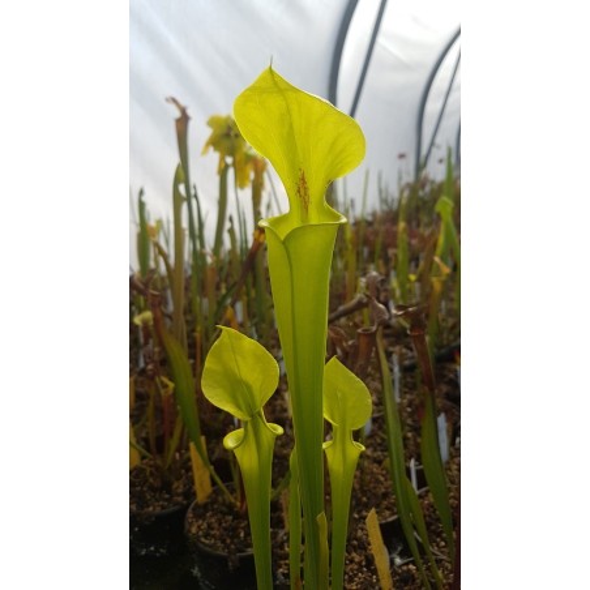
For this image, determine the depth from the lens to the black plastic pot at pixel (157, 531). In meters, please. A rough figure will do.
Approximately 1.38 meters

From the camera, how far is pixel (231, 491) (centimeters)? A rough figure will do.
Approximately 138 centimeters

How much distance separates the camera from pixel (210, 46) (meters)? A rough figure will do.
Approximately 1.34 meters

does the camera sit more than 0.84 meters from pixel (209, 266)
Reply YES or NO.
YES

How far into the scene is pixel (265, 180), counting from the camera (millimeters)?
Approximately 1410 millimeters

